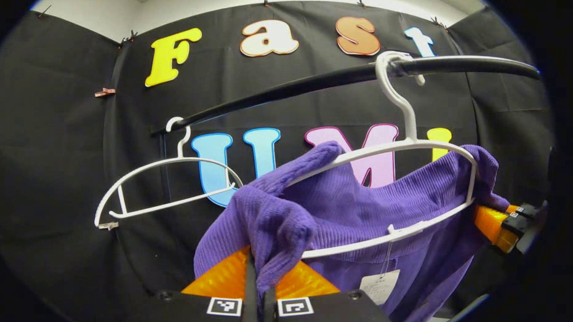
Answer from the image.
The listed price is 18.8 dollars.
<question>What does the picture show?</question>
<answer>A gripper holds part of a purple ribbed garment on a white hanger, with another white hanger on a black rail and colourful letters on a dark backdrop behind.</answer>
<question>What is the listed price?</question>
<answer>The listed price is 18.8 dollars.</answer>
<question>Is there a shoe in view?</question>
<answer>No, no shoe is visible.</answer>
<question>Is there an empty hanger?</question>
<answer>Yes, on the left.</answer>
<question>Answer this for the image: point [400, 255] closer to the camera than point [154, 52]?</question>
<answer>Yes</answer>
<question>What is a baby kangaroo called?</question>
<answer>A joey.</answer>
